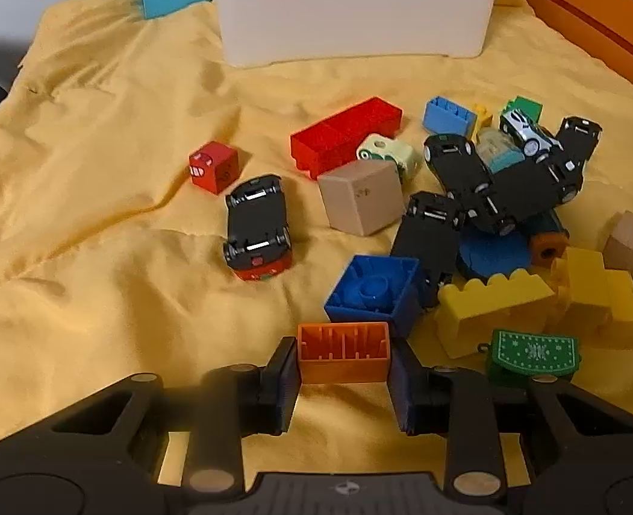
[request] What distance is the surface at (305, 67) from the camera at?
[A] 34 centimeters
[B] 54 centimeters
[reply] A
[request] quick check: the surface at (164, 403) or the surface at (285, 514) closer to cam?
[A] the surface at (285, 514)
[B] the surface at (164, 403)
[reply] A
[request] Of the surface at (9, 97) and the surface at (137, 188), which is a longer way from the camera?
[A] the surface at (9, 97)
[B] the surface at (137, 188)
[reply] A
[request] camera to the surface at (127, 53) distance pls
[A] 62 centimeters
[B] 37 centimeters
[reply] B
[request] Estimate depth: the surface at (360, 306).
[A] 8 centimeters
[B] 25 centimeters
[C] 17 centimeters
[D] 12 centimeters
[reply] C
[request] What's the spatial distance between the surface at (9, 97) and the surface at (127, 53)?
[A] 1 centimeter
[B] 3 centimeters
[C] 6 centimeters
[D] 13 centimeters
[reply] D
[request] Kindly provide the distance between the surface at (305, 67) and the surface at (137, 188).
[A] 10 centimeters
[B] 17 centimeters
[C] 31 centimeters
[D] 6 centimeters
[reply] B
